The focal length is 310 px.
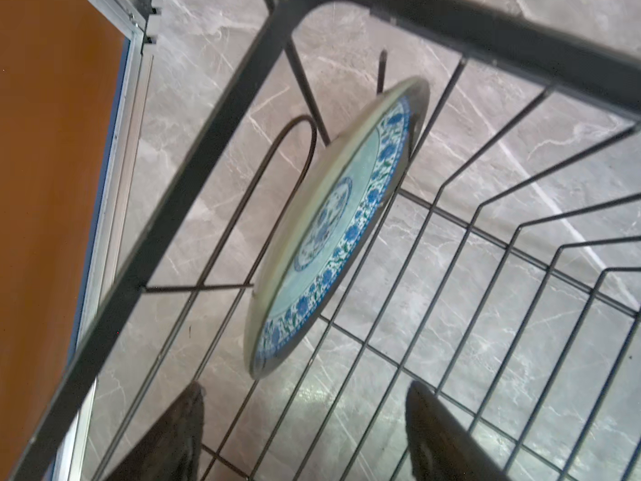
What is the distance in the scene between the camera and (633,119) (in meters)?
0.089

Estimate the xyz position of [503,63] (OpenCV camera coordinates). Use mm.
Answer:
(55, -50, 93)

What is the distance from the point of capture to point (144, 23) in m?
0.301

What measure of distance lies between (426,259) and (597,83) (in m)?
0.156

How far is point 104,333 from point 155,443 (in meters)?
0.050

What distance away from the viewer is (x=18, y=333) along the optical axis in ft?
0.827

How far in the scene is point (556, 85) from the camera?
0.300 feet

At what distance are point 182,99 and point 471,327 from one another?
29.4 centimetres

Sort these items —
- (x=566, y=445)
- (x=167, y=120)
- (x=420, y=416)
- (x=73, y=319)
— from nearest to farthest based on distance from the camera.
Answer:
1. (x=420, y=416)
2. (x=566, y=445)
3. (x=167, y=120)
4. (x=73, y=319)

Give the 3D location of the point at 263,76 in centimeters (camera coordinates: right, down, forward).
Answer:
(-2.0, -5.3, 10.3)

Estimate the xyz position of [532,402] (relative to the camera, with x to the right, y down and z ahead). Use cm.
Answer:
(14.3, 10.2, 22.0)

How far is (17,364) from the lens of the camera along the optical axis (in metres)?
0.256

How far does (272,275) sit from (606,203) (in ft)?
0.815

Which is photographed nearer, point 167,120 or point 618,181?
point 618,181

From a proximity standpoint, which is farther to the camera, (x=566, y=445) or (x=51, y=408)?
(x=566, y=445)

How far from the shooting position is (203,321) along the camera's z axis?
250 mm

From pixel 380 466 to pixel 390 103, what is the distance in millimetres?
231

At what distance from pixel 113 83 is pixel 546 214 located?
41.8cm

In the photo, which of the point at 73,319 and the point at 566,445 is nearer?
the point at 566,445

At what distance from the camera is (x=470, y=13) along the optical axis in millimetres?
88

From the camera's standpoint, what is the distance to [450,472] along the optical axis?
0.073 m

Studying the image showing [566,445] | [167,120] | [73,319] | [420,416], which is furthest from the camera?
[73,319]

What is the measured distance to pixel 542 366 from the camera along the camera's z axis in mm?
221
